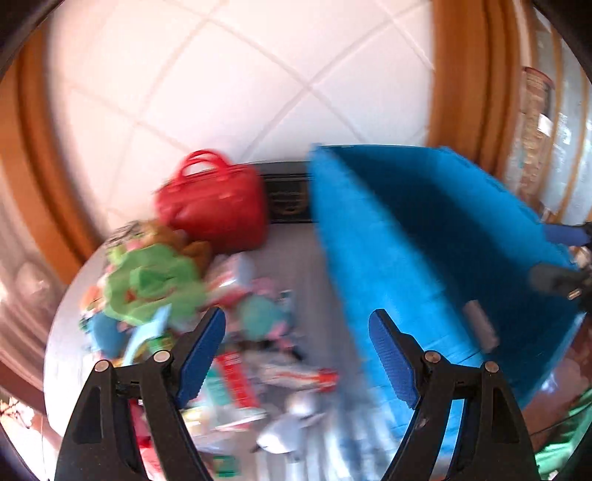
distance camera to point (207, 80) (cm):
49
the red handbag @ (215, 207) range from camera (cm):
51
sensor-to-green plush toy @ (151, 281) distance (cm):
37
